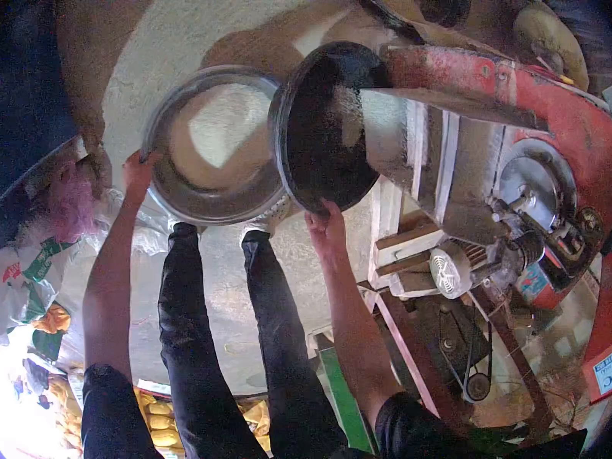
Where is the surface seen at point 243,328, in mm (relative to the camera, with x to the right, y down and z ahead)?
(-382, 610, 1327)

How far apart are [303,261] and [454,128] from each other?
90.4 centimetres

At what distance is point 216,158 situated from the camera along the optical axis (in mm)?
587

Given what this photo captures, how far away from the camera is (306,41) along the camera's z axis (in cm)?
49.1

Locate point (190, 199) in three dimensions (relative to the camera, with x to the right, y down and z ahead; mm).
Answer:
(-326, -85, 604)

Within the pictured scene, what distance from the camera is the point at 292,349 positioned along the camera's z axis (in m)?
0.462

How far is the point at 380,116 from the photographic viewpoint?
0.442 metres

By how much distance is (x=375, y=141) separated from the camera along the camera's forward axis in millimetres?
477

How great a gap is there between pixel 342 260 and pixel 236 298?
2.678ft

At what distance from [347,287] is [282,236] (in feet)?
1.834

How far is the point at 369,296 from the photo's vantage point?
53.19 inches

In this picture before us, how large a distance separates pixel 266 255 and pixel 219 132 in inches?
14.96

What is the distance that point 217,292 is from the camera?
1.059m

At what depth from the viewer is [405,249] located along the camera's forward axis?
1.003m

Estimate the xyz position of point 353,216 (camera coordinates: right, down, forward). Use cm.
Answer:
(19.9, -5.7, 98.0)

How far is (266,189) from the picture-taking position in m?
0.701

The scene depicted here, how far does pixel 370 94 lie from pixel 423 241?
0.791 m
